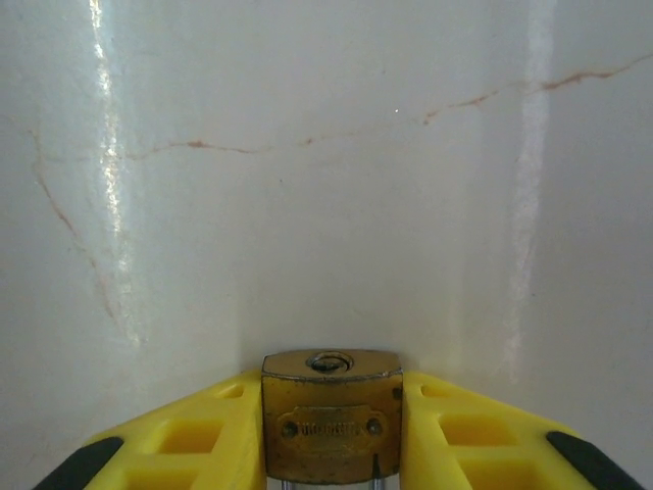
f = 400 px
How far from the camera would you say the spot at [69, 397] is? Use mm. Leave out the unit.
97
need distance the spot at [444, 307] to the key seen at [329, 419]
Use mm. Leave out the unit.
34
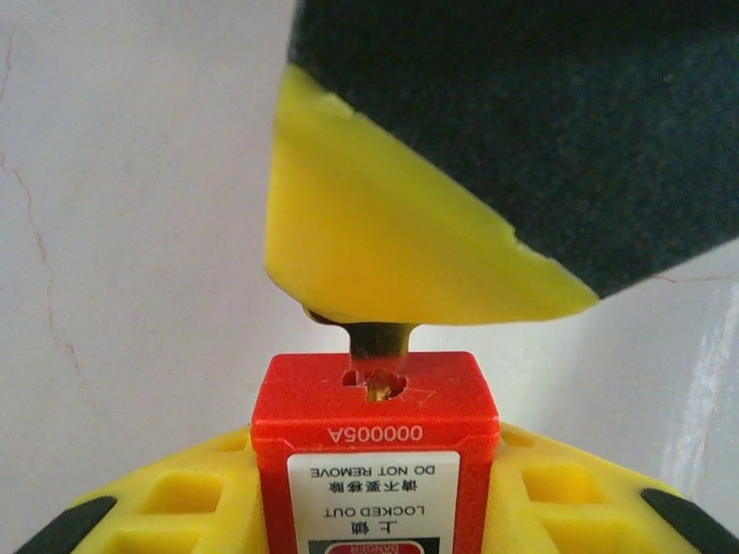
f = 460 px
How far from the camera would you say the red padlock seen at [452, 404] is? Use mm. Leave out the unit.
70
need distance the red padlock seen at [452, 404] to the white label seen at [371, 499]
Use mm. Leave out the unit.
19
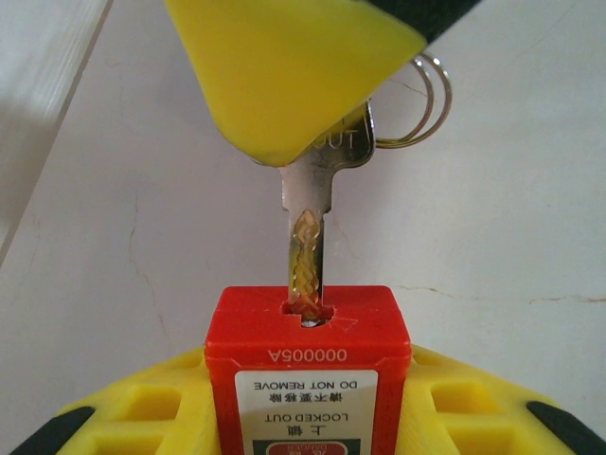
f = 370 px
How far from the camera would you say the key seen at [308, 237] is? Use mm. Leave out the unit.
73
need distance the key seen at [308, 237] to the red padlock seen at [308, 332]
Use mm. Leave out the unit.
18
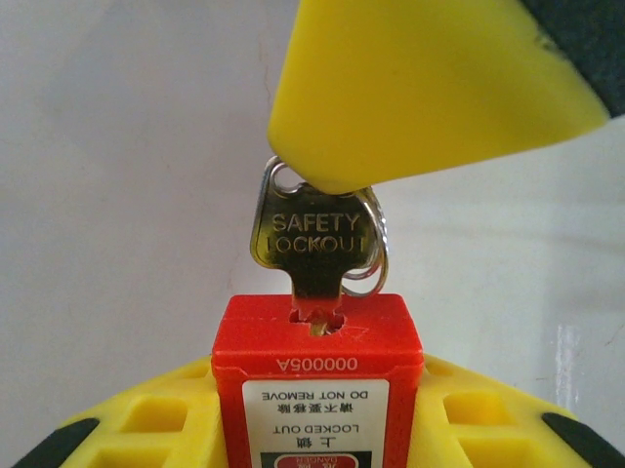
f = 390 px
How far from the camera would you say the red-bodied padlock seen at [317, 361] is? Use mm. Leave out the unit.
67
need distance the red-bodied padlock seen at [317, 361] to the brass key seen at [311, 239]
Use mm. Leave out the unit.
22
